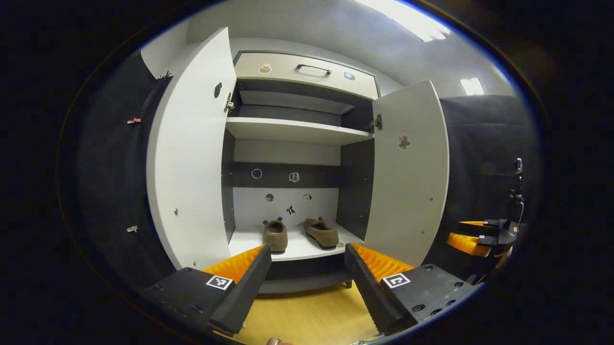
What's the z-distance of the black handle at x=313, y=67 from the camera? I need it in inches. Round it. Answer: 16 in
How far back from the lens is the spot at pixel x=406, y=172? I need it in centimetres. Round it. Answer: 36 cm
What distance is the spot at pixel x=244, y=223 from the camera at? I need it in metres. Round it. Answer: 0.64 m
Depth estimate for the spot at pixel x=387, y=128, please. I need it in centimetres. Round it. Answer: 43 cm
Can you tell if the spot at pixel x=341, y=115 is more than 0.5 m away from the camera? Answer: Yes
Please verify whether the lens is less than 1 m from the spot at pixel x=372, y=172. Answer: Yes
